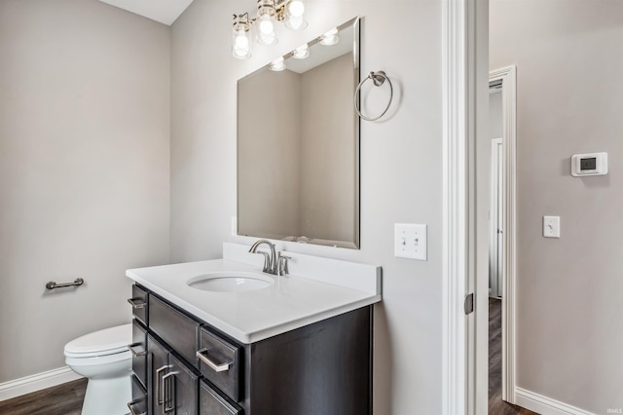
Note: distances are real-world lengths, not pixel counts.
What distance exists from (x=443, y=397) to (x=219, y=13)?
7.54 feet

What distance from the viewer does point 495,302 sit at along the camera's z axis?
3.94 meters

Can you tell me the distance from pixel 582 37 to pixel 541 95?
31 cm

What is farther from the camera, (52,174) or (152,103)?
(152,103)

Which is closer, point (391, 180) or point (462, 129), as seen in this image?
point (462, 129)

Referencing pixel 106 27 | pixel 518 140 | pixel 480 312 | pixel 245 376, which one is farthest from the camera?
pixel 106 27

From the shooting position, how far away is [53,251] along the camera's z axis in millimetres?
2182

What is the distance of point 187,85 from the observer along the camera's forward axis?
244 cm

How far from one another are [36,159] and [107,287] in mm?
976

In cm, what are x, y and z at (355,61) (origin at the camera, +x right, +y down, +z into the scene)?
(17, -55, 126)

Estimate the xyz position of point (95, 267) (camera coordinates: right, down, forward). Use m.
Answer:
(-1.53, 0.43, 2.35)

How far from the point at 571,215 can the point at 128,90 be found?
299 cm

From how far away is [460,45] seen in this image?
964 mm

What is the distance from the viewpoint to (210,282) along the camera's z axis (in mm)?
1562

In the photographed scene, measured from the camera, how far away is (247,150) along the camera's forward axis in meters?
1.85

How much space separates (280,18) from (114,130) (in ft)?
5.21

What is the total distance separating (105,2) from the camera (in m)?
2.35

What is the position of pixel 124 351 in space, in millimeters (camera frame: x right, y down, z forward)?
(-1024, 784, 1809)

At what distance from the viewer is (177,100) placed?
2.58 metres

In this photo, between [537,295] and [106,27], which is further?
[106,27]

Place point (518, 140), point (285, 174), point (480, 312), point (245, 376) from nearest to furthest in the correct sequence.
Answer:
point (245, 376) < point (480, 312) < point (285, 174) < point (518, 140)

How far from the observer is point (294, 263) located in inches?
57.9

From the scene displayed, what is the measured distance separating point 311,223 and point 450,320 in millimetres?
694
